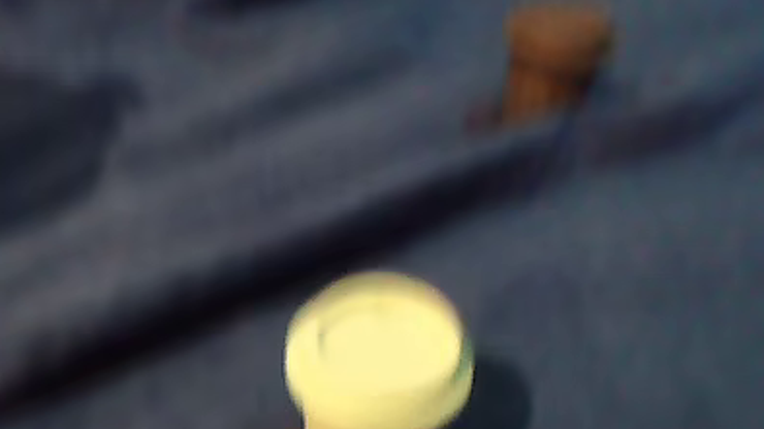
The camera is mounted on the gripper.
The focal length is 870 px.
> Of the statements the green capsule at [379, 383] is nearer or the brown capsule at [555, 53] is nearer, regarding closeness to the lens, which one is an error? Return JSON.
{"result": "the brown capsule is nearer"}
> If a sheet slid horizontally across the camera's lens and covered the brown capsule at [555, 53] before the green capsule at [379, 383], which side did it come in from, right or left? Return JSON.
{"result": "right"}
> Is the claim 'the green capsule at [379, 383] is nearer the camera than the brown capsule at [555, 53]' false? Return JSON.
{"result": "no"}
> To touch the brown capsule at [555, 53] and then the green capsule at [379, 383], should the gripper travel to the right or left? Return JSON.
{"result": "left"}
